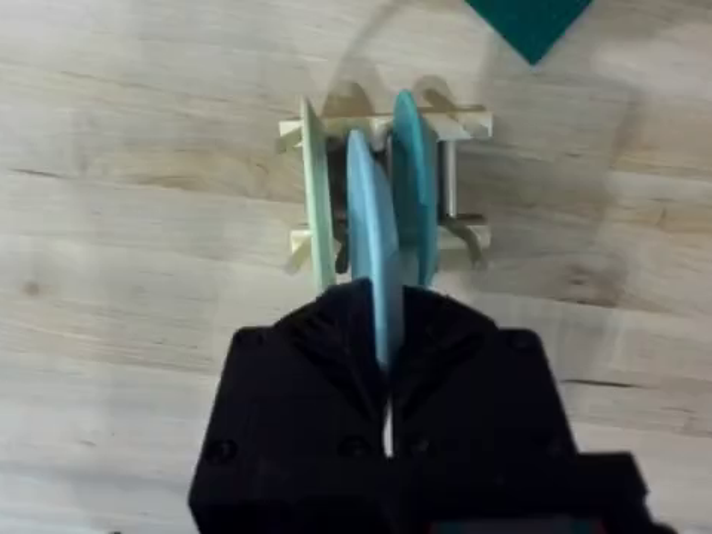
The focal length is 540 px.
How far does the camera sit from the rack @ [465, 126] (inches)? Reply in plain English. The rack @ [465, 126] is at a depth of 12.4 inches.
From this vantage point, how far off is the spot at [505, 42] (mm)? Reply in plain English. Along the camera's viewing axis, the spot at [505, 42] is 310 millimeters out.
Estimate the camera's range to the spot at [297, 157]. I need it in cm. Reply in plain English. The spot at [297, 157] sits 34.5 centimeters from the camera.
